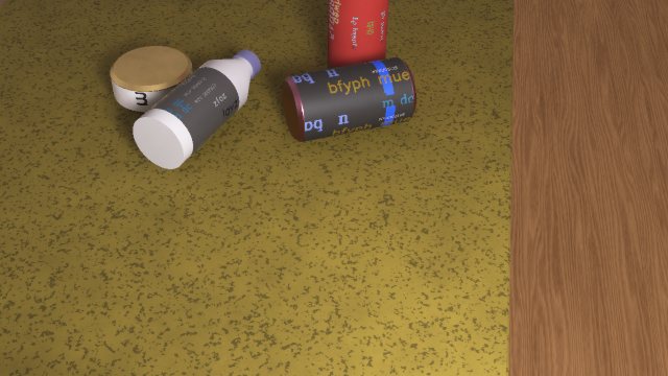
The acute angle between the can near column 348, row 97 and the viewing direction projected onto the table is 71 deg.
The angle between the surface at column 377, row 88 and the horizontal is 44 deg.
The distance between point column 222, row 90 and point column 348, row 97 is 12.4 centimeters.
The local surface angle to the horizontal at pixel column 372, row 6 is 90 deg.
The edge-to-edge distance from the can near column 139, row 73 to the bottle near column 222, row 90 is 1.0 centimeters.
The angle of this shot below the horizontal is 41 deg.
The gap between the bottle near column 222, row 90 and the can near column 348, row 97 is 3.7 centimeters.
